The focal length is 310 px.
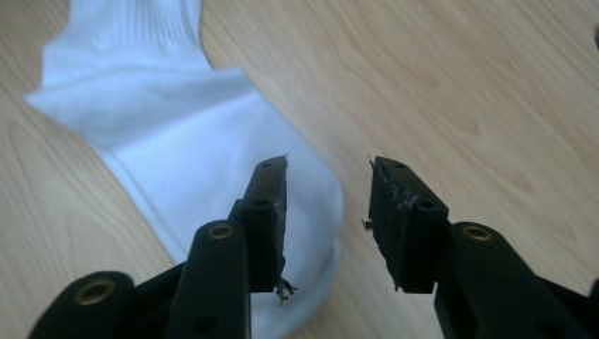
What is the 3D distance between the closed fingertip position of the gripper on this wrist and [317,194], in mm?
62

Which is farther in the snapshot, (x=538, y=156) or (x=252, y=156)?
(x=538, y=156)

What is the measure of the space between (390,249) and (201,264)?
0.162 feet

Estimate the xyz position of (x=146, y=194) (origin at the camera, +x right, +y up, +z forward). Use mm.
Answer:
(-79, -13, 158)

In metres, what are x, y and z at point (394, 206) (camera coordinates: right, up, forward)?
(0.026, -0.010, 0.082)

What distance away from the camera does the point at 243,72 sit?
0.190m

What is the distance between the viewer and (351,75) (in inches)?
7.95

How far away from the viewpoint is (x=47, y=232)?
0.149m

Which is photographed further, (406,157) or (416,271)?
(406,157)

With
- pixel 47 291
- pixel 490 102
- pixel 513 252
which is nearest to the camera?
pixel 513 252

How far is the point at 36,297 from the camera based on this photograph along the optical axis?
14.1cm

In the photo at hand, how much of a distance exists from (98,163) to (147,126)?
0.103 ft

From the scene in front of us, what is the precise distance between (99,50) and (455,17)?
0.802ft

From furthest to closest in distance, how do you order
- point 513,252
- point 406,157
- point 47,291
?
point 406,157 → point 47,291 → point 513,252

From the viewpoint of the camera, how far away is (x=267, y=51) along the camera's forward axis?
0.646 ft

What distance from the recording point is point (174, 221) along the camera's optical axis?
15.7 cm

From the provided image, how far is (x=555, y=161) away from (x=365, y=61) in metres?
0.147

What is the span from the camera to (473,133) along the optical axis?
204 mm

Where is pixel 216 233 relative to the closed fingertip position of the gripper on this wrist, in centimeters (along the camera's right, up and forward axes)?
(-2.8, -0.9, -4.0)

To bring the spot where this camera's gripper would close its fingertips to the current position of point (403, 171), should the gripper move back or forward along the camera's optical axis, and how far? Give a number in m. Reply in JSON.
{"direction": "back", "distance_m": 0.021}

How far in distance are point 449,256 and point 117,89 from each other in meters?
0.177

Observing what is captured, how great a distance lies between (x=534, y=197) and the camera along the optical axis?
198 millimetres

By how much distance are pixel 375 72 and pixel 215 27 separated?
0.108m

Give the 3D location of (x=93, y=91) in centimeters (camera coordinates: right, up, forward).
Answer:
(-11.0, 4.2, 16.3)

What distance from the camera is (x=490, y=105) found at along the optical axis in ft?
0.699

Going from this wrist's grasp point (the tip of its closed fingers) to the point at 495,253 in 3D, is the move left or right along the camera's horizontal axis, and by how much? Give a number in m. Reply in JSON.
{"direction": "right", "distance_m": 0.032}
